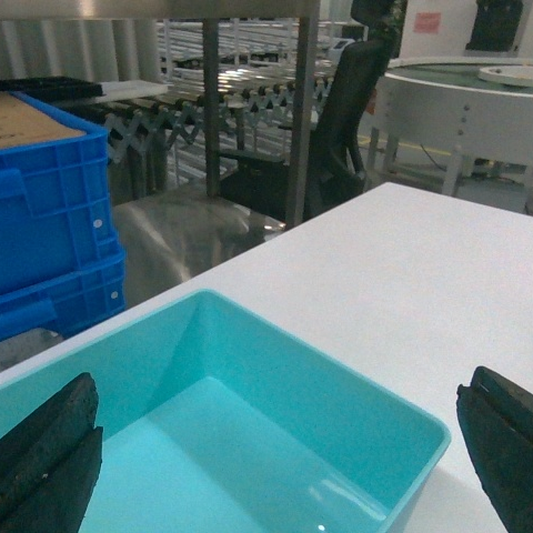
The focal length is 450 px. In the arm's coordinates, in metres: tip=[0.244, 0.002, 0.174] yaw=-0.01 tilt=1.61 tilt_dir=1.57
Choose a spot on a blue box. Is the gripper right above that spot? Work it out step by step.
Blue box: at (247, 445)
Where the gripper would land: below the picture
Error right in the picture ≈ -0.007 m
Error up in the picture ≈ 0.191 m
Picture right, in the arm's axes = (cos(yaw), sin(yaw)) = (cos(-0.01), sin(-0.01)) = (1.000, -0.010)
Picture up, in the arm's axes = (-sin(yaw), cos(yaw)) = (0.010, 1.000)
Move = error right × picture right + error up × picture up = -0.007 × (1.000, -0.010) + 0.191 × (0.010, 1.000) = (-0.005, 0.191) m
New position = tip + move = (0.244, 0.002) + (-0.005, 0.191) = (0.239, 0.193) m
Length of the move = √((-0.005)² + 0.191²) = 0.191 m
Lined up (within 0.02 m)? 0.191 ≥ 0.02, so no
